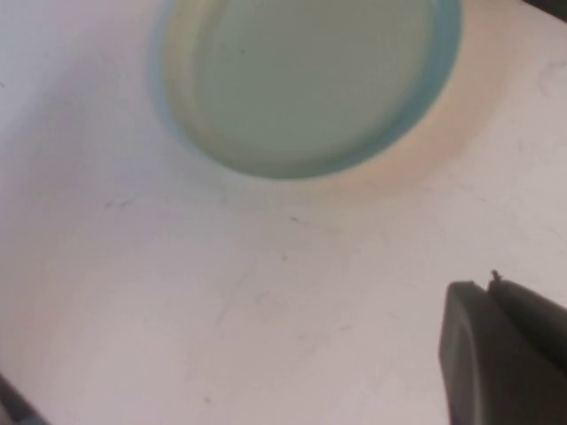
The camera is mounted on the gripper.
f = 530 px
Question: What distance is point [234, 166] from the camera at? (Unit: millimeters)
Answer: Approximately 345 mm.

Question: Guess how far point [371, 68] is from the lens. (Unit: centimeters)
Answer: It's 34.8 cm away.

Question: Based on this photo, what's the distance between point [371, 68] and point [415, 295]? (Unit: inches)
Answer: They're about 5.8 in apart.

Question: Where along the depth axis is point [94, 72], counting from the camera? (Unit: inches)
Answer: Somewhere near 15.7 in.

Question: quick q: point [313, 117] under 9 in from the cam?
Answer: No

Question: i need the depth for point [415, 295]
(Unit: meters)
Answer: Its depth is about 0.310 m.

